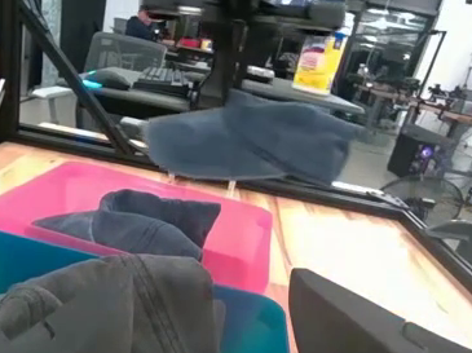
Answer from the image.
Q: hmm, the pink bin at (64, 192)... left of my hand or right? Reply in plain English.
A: To grasp the pink bin at (64, 192), the jaws have to slide left.
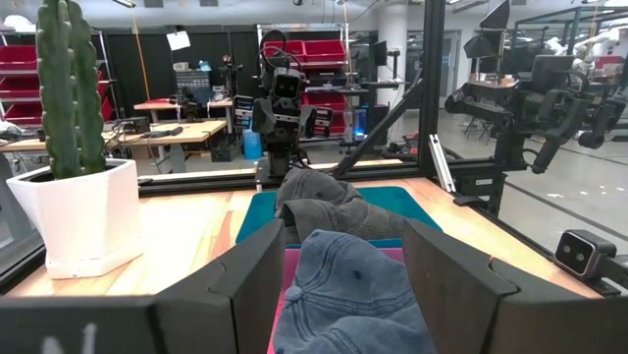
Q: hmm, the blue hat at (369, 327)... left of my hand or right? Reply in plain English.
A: To grasp the blue hat at (369, 327), the jaws have to slide right.
